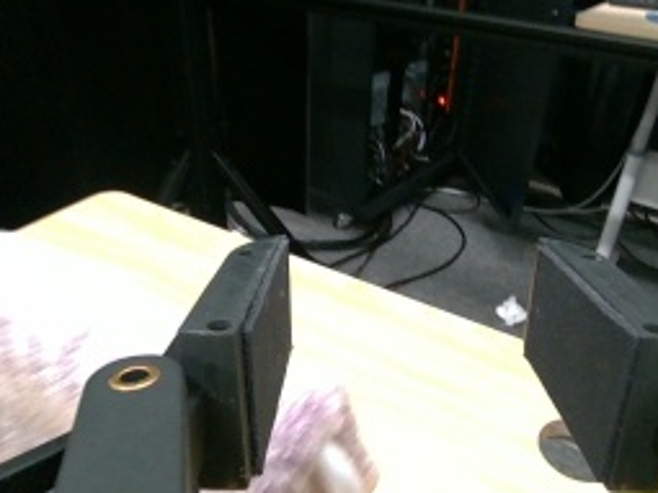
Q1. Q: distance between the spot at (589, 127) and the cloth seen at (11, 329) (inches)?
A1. It comes to 75.3 in.

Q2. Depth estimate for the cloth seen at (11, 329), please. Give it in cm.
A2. The cloth seen at (11, 329) sits about 16.3 cm away.

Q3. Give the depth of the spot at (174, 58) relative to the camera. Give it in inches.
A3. The spot at (174, 58) sits about 56.1 in away.

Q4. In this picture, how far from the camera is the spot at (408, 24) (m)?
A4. Looks like 1.045 m.

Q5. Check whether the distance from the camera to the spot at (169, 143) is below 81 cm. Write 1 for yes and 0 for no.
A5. 0

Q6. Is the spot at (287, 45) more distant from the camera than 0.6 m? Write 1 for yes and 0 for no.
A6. 1

